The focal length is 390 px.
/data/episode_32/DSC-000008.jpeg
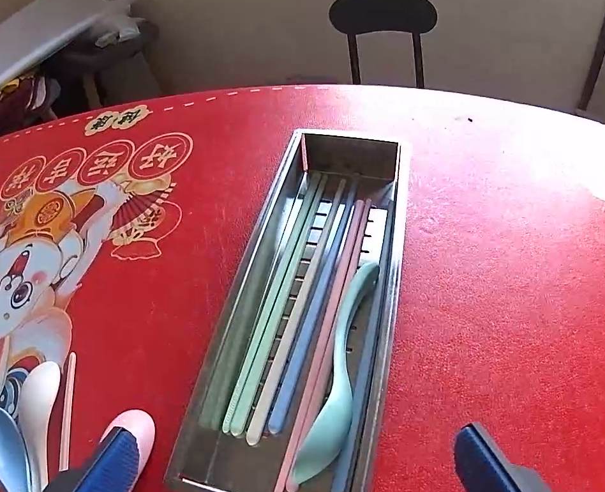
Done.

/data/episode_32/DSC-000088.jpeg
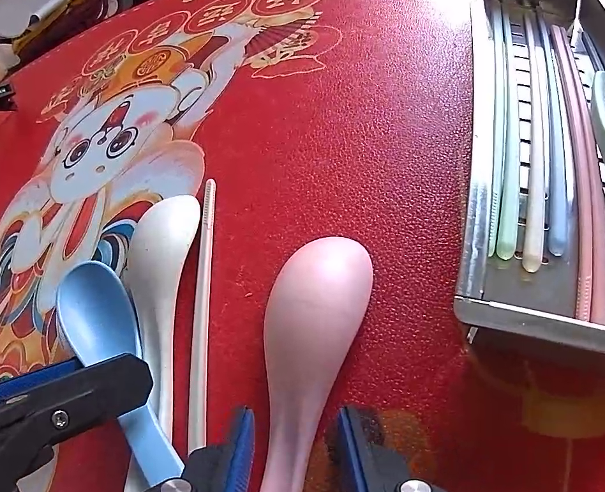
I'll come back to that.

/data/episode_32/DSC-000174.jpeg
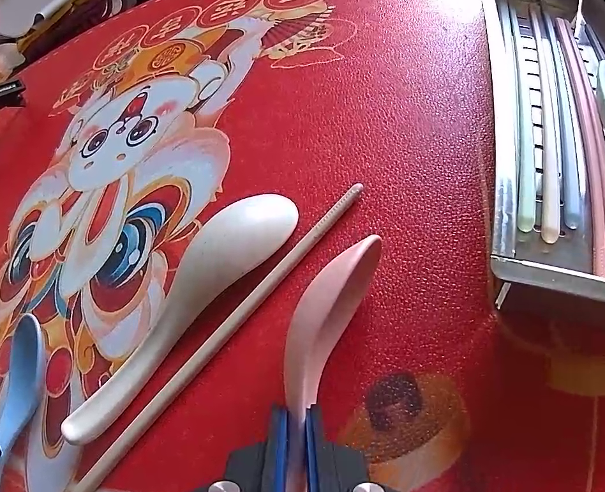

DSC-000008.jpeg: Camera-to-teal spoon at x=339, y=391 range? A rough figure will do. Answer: Approx. 19 centimeters.
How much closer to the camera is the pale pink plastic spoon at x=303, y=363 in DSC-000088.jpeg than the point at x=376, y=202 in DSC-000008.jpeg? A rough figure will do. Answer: 20 centimeters.
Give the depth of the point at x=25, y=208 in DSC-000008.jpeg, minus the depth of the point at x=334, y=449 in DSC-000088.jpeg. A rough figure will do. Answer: 26 centimeters.
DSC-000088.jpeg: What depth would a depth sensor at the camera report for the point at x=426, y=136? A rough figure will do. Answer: Approx. 18 centimeters.
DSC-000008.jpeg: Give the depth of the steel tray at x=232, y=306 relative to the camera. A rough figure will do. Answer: Approx. 22 centimeters.
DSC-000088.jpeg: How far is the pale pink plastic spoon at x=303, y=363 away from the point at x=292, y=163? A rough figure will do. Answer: Approx. 11 centimeters.
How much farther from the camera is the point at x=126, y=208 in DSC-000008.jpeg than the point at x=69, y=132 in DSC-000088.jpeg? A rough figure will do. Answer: 5 centimeters.
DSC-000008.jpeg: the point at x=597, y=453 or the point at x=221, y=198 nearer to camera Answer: The point at x=597, y=453.
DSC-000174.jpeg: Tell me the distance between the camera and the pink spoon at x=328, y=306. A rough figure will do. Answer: Approx. 13 centimeters.
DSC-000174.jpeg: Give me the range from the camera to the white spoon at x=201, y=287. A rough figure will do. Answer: Approx. 16 centimeters.
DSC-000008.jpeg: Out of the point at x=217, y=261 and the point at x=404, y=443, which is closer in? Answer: The point at x=404, y=443.
